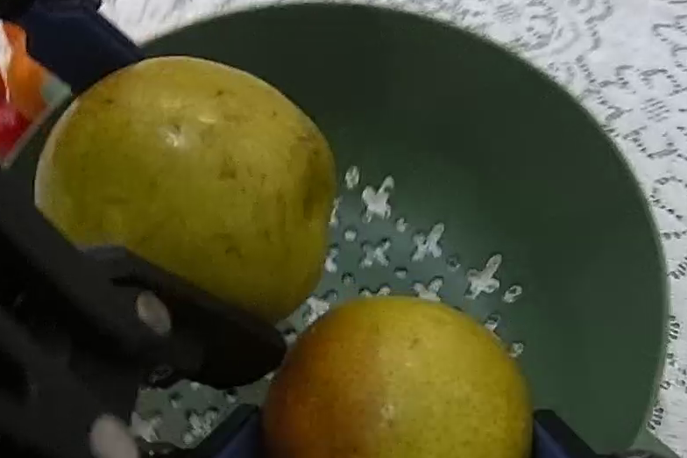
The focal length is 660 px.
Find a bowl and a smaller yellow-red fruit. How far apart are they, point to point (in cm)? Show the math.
Bowl: at (495, 112), depth ≈ 21.2 cm
Smaller yellow-red fruit: at (398, 438), depth ≈ 11.1 cm
Gap across the image ≈ 8.6 cm
Depth gap = 21.2 − 11.1 = 10.1 cm
Total distance = √(gap across the image² + depth gap²) = √(8.6² + 10.1²) = 13.3 cm
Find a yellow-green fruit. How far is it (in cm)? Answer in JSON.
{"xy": [188, 193], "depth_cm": 11.2}
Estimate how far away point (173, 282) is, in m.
0.100
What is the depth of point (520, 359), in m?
0.230
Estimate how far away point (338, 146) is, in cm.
24.9
